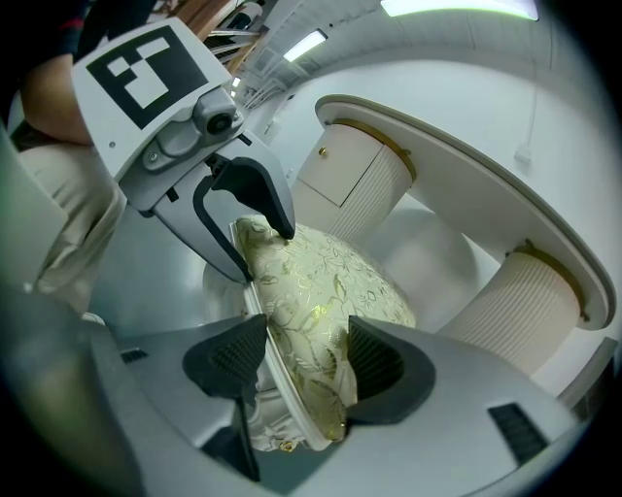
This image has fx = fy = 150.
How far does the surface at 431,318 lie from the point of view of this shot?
544 millimetres
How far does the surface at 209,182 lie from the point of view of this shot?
97 millimetres
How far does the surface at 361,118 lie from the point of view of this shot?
337 millimetres
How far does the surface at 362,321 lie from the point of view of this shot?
79 millimetres
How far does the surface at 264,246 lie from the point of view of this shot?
151 millimetres
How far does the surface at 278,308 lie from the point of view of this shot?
101 millimetres
